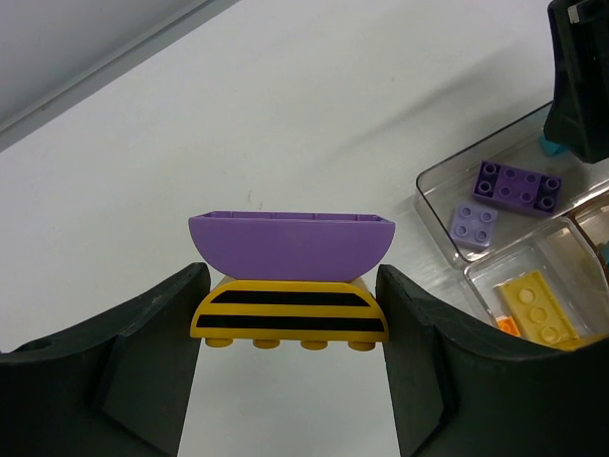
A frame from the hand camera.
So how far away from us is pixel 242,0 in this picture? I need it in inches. Roughly 17.3 in.
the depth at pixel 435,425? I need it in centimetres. 8.0 cm or so.
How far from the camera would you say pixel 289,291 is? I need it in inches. 4.8 in from the camera.
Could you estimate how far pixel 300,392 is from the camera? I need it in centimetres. Close to 34.1 cm.
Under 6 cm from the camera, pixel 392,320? no
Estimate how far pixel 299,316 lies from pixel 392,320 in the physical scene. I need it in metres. 0.028 m or so.
